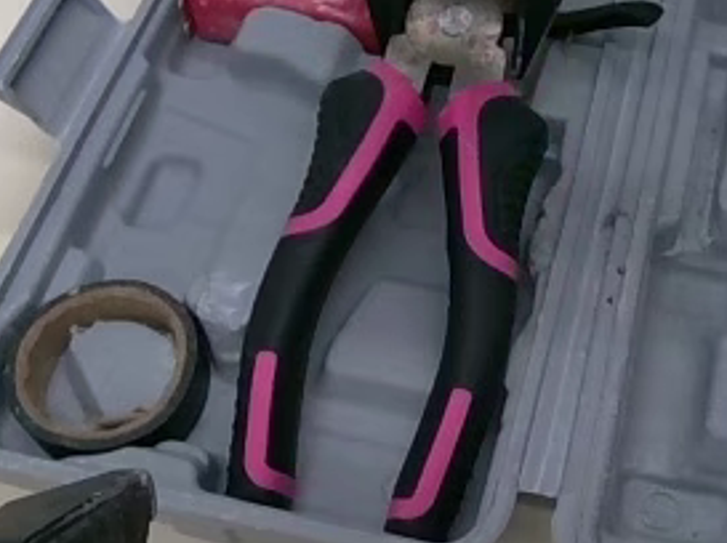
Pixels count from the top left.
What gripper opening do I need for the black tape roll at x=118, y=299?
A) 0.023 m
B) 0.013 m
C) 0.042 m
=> C
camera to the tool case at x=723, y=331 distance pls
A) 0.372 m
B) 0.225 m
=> B
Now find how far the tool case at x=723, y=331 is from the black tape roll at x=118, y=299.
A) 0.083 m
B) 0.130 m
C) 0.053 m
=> B
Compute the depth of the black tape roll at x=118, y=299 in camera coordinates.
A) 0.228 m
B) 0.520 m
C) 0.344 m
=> A
